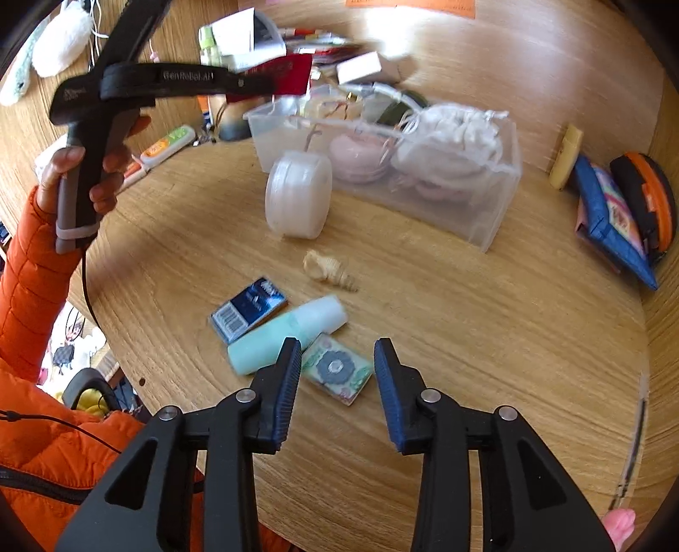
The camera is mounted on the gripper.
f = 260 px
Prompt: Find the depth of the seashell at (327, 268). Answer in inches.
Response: Somewhere near 6.7 inches.

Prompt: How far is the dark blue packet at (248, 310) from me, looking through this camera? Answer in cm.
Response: Approximately 15.7 centimetres.

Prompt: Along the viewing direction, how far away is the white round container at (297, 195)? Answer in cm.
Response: It's roughly 15.3 centimetres from the lens.

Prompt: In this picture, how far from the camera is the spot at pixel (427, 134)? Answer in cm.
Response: Around 15.4 centimetres.

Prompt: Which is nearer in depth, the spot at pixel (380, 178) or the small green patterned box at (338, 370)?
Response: The nearer one is the small green patterned box at (338, 370).

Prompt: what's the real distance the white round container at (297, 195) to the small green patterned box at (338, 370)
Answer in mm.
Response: Looks like 104 millimetres.

